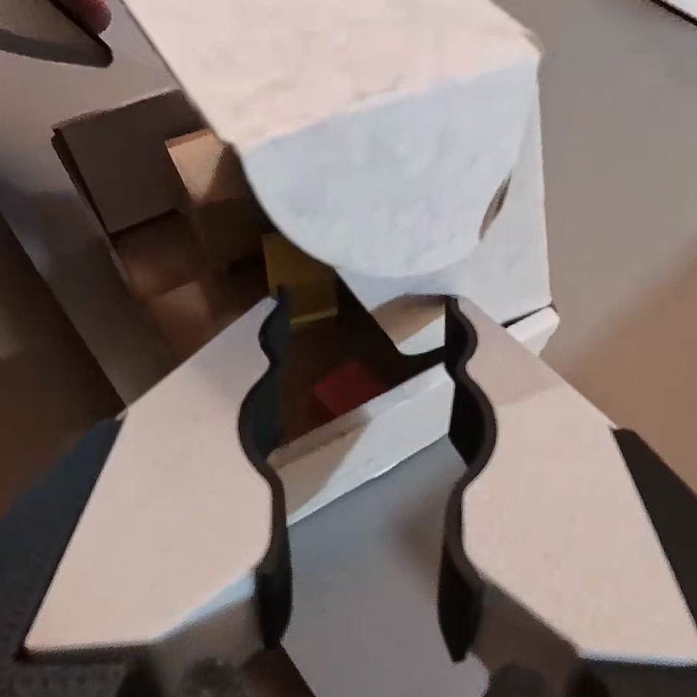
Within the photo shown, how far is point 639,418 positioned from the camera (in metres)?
0.219

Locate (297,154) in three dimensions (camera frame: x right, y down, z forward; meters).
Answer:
(-0.007, -0.026, 0.082)

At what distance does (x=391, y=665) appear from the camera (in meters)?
0.178

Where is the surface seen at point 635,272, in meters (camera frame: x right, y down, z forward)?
(0.124, -0.032, 0.254)

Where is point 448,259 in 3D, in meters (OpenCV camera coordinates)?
(0.019, -0.016, 0.110)

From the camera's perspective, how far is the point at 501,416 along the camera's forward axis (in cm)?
9.4

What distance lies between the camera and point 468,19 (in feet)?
0.315

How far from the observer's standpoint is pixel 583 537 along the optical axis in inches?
2.89

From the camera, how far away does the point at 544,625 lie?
64 mm

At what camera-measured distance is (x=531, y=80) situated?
0.306 feet

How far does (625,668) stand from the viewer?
6.1cm

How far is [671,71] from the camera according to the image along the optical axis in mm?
326
